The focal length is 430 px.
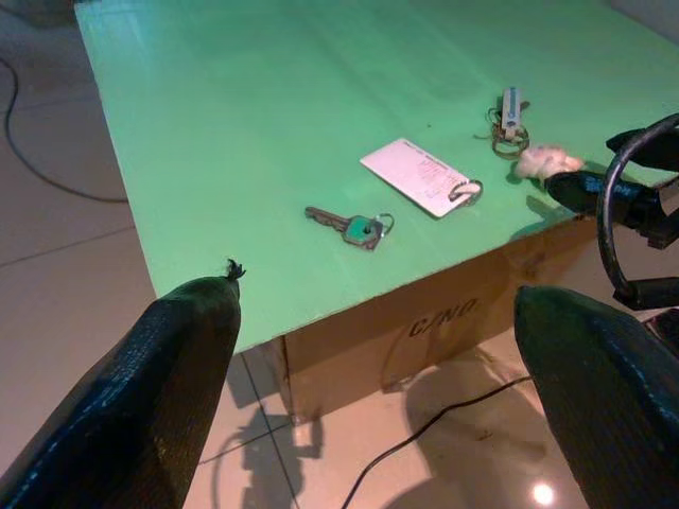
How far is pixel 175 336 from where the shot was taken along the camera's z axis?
0.227ft

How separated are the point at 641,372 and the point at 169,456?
0.236ft

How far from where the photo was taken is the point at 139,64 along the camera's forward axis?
395 millimetres

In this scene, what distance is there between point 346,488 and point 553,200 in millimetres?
581

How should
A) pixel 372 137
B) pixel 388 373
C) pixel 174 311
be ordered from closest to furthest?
pixel 174 311 < pixel 372 137 < pixel 388 373

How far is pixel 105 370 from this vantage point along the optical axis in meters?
0.062

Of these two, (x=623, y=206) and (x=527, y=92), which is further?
(x=527, y=92)

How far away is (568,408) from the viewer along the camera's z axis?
78mm

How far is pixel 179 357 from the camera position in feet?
0.222

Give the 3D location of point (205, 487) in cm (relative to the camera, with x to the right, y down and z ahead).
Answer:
(-21.9, 36.4, 67.6)

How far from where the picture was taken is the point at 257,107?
365 mm

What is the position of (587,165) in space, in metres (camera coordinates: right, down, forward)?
(0.199, -0.075, 0.349)

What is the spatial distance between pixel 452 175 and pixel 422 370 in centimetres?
57.1

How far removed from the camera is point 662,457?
5.7 cm

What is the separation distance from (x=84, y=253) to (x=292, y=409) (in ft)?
1.807

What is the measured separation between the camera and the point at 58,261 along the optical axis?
0.859 metres

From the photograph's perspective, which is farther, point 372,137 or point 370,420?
point 370,420

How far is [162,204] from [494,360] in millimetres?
732

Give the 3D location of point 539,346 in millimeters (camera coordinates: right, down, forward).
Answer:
(41, 19, 89)

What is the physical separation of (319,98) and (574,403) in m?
0.352

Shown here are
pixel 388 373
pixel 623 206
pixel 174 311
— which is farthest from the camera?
pixel 388 373

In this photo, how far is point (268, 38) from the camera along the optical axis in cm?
43.8
